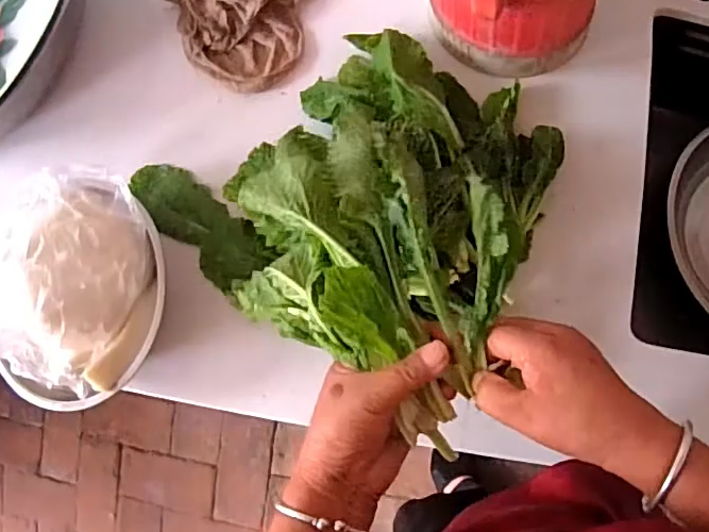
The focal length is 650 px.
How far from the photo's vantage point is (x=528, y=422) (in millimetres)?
360

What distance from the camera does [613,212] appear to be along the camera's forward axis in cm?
55.9

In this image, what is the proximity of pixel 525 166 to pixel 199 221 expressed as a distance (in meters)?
0.30

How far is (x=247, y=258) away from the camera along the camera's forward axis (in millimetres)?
590

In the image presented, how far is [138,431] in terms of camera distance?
1.36m

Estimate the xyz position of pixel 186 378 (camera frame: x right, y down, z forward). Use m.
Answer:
(-0.156, 0.100, 0.583)

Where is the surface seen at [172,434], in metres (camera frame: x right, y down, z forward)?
(-0.398, 0.352, 1.337)

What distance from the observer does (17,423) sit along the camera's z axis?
142.8 centimetres

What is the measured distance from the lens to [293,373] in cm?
58.0

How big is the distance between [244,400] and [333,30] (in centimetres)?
37.4

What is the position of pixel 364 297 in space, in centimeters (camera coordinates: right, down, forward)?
(0.6, 2.0, 40.9)

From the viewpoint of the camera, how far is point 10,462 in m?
1.40

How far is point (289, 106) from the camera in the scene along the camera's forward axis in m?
0.62

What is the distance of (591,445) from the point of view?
34.4 centimetres
